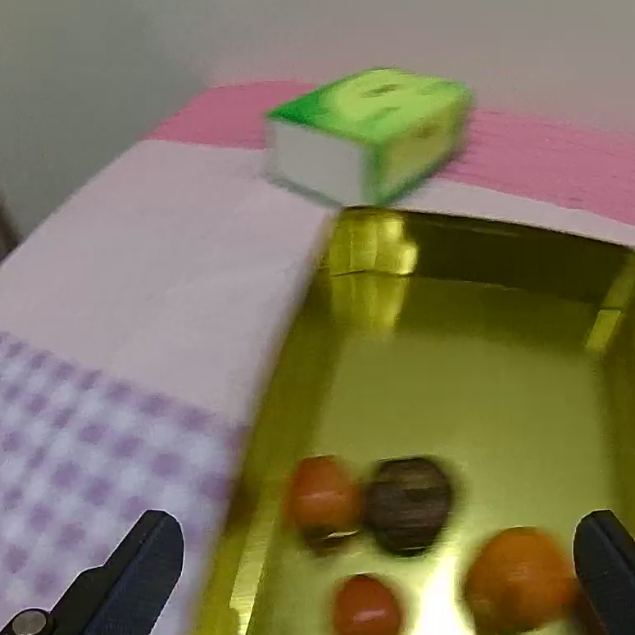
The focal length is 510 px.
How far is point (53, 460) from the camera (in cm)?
21.6
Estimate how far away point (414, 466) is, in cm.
19.3
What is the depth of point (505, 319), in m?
0.271
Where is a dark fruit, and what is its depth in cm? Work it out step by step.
Location: (409, 504)
Endpoints: (361, 506), (455, 506)
Size in the image = 455 - 361 = 94 px
Actual size ≈ 3.6 cm
Depth = focal length × actual size / size in the image = 510 × 3.6 / 94 = 19.5 cm
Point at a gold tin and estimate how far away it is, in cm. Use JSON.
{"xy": [489, 342], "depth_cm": 26.1}
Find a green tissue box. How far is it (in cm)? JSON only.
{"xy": [370, 133], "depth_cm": 28.9}
